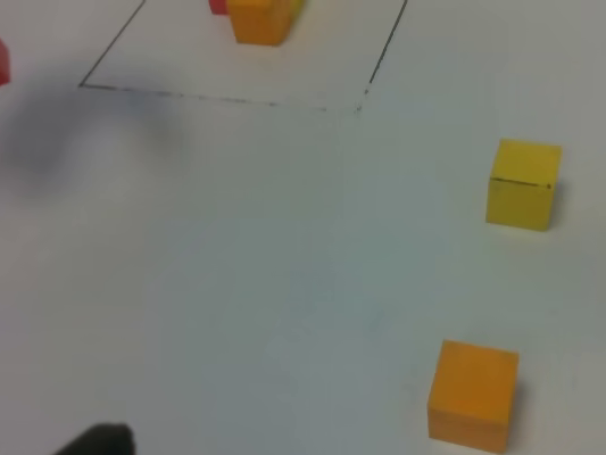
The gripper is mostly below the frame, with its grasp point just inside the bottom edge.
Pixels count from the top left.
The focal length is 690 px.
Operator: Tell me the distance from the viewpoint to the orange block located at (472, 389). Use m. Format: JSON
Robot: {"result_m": 0.350}
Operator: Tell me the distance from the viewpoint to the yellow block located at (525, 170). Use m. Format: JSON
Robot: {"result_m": 0.438}
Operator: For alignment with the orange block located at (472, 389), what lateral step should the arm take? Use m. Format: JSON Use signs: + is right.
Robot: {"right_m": 0.058}
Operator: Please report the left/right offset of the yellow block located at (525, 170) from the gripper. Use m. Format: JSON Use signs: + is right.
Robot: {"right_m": 0.109}
